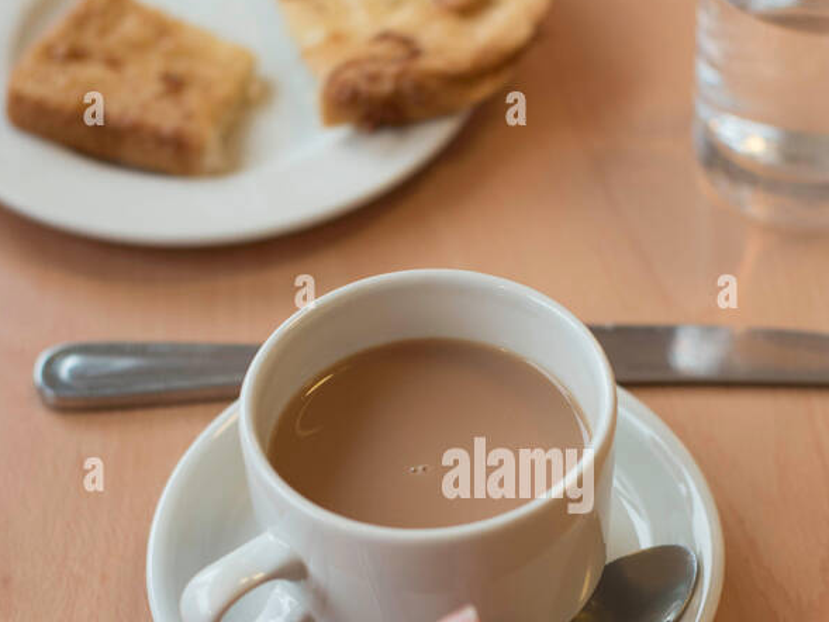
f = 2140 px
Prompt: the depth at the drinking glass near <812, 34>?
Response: 0.573m

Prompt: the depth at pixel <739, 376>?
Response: 0.568m

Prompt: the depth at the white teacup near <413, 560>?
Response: 0.446m

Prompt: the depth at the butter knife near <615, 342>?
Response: 0.571m

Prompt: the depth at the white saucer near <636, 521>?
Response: 0.519m

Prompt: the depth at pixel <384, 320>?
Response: 0.493m

